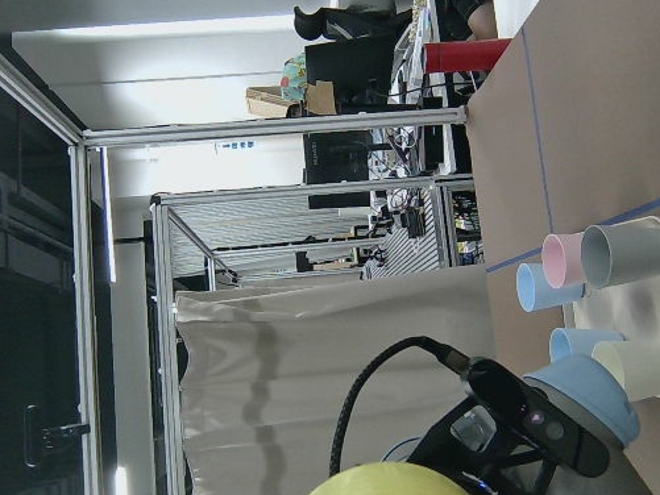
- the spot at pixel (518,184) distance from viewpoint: 1.2m
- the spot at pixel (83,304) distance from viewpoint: 1.4m
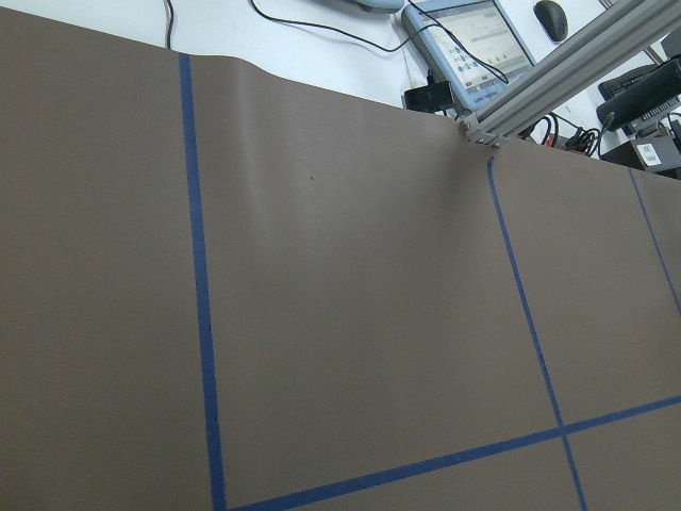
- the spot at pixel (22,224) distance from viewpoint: 0.3m
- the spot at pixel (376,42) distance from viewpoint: 0.8m
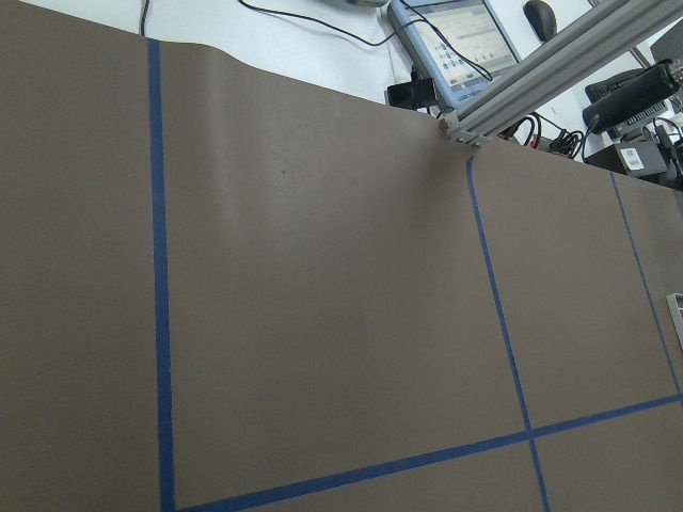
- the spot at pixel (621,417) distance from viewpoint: 0.7m
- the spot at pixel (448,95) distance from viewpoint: 0.8m
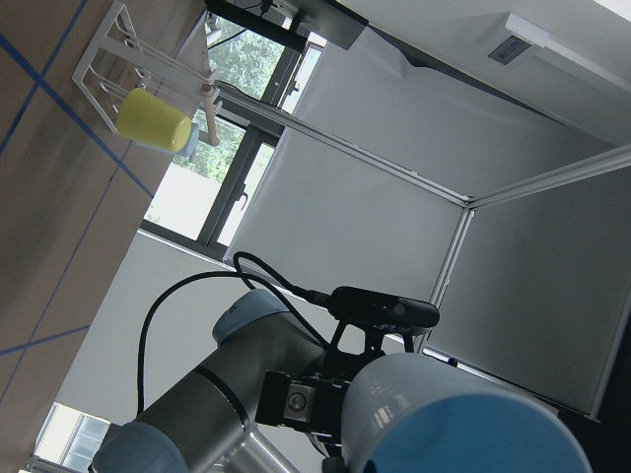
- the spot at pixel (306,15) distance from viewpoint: 1.1m
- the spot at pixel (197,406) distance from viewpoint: 0.4m
